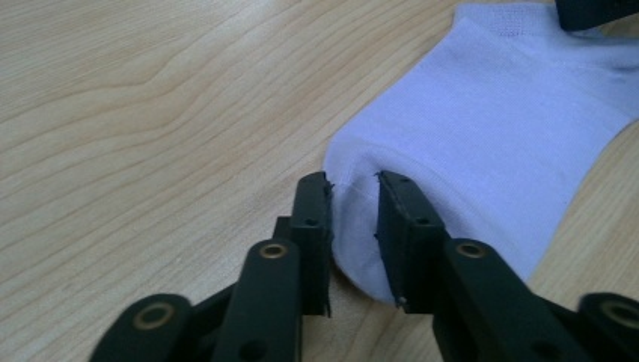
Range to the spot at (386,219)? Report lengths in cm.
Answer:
8.5 centimeters
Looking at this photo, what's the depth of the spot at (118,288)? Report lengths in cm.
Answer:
9.6 centimeters
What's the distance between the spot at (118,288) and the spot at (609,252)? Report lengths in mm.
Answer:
162 millimeters
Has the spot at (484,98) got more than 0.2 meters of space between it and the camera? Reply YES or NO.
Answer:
NO
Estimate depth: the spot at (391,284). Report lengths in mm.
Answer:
85 millimeters
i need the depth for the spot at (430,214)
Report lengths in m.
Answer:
0.075 meters
